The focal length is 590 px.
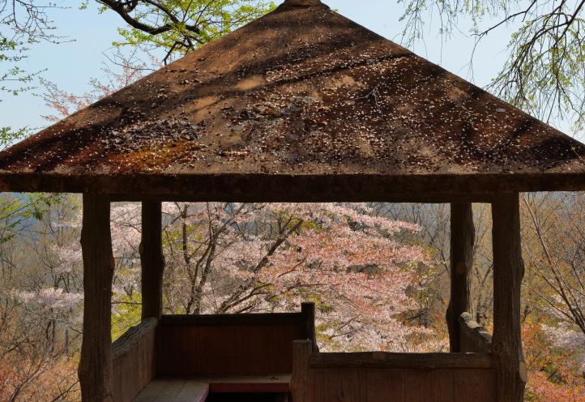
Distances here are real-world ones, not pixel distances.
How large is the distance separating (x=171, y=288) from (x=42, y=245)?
8.38 meters

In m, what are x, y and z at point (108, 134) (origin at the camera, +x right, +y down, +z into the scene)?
(-1.00, -0.36, 3.18)

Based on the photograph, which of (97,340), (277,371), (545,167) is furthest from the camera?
(277,371)

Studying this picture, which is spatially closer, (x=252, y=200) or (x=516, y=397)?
(x=516, y=397)

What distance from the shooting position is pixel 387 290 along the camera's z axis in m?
9.95

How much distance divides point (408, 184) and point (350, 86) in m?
0.99

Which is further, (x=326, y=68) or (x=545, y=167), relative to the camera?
(x=326, y=68)

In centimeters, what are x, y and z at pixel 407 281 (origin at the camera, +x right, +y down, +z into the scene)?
(232, 162, 1173)

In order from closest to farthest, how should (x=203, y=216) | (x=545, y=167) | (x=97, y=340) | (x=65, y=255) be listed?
(x=545, y=167), (x=97, y=340), (x=203, y=216), (x=65, y=255)

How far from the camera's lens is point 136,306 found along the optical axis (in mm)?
11196

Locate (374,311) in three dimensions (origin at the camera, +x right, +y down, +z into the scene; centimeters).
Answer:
(140, 187, 992)

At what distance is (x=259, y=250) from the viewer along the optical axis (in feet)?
34.0

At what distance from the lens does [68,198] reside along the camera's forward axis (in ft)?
53.6

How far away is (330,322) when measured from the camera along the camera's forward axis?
36.7 ft

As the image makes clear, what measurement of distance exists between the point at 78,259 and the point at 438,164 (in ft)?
35.0

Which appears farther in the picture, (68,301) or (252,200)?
(68,301)

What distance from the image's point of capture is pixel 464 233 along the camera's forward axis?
16.1 feet

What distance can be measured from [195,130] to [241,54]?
1036 mm

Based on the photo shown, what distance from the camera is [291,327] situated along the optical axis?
18.0 feet

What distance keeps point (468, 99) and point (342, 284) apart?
21.3 feet

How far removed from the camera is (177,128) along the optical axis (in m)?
3.19

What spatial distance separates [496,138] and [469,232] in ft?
6.50

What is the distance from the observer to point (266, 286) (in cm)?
978
